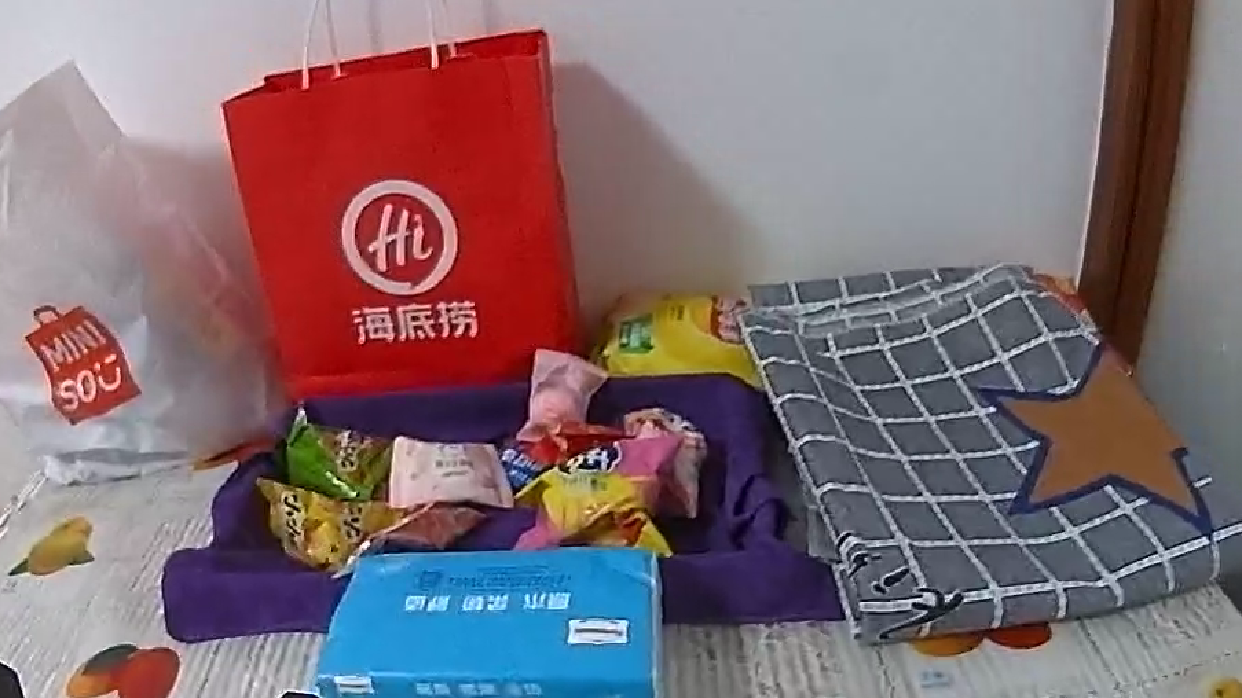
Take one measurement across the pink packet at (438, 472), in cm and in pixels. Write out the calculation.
Real size: about 7.4 cm
Edge pixels: (389, 472), (504, 472)
Size in the image = 504 - 389 = 115 px
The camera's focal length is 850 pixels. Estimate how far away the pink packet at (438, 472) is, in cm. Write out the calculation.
Depth = focal length * real size / size in the image = 850 * 7.4 / 115 = 54.7 cm
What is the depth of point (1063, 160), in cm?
66.5
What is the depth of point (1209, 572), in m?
0.436
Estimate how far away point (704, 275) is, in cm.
70.0
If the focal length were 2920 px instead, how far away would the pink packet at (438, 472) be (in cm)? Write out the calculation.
Depth = focal length * real size / size in the image = 2920 * 7.4 / 115 = 187.9 cm
